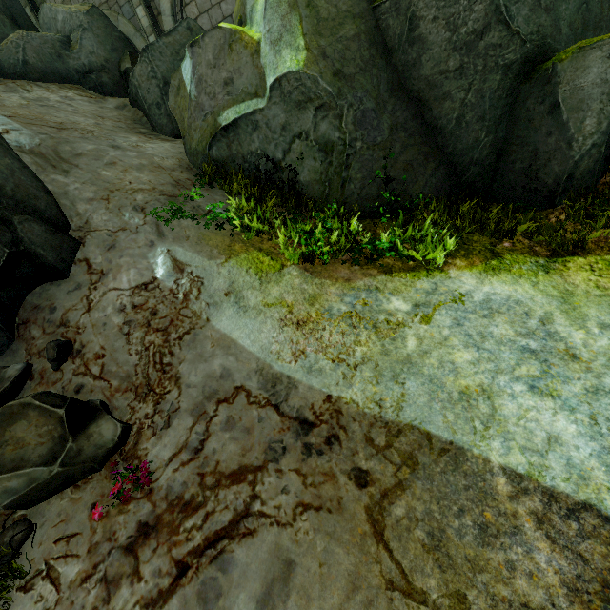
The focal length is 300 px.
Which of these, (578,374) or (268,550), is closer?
(268,550)

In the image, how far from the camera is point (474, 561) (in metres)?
2.36

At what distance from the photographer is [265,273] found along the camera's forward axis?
487 centimetres

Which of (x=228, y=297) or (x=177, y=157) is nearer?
(x=228, y=297)

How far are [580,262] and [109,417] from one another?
252 inches

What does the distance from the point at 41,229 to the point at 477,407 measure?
6355mm

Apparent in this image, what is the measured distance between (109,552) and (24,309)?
373 cm

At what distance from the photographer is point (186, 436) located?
337cm

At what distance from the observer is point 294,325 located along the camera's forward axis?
13.7 feet

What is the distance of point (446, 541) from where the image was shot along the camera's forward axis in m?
2.48

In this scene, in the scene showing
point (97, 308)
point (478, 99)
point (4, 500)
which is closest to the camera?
point (4, 500)

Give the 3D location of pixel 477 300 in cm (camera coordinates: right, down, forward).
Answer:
(234, -6, 415)

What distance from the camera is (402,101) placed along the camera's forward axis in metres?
5.81

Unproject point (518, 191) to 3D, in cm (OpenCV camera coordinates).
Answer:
(406, -216, 579)

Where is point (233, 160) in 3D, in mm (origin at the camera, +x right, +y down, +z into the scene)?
(-1590, -3233, 6828)

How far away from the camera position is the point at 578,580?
214 centimetres

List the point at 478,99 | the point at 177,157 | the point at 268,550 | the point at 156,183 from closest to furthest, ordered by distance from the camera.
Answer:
the point at 268,550, the point at 478,99, the point at 156,183, the point at 177,157

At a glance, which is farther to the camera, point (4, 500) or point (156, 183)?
point (156, 183)

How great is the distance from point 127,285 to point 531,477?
5.40 meters

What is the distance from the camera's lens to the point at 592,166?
192 inches

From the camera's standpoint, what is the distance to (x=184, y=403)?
359 cm

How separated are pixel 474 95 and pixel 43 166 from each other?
799 cm

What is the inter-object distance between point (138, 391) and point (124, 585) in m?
1.82
